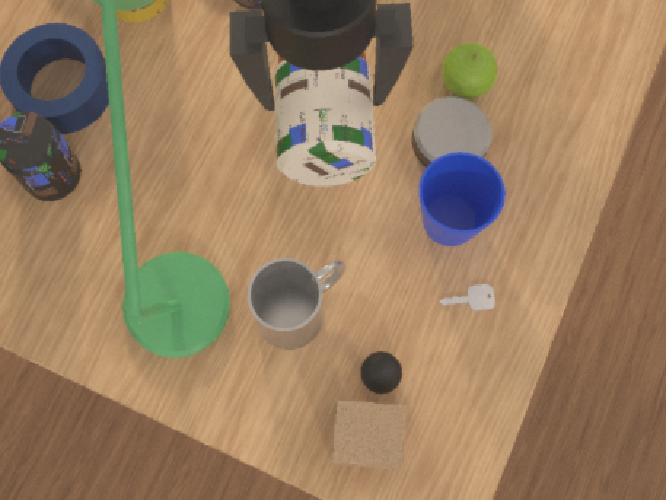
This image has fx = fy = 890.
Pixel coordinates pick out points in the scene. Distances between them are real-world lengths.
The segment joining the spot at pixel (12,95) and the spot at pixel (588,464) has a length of 1.302 m.
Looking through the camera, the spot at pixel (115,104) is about 0.711 m away.
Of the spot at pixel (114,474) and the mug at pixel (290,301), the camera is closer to the mug at pixel (290,301).
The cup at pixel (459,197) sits 0.979 m from the camera.
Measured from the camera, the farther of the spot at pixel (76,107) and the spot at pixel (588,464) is the spot at pixel (588,464).
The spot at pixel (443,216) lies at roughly 0.973 m from the camera.
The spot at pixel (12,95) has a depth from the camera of 0.962 m.
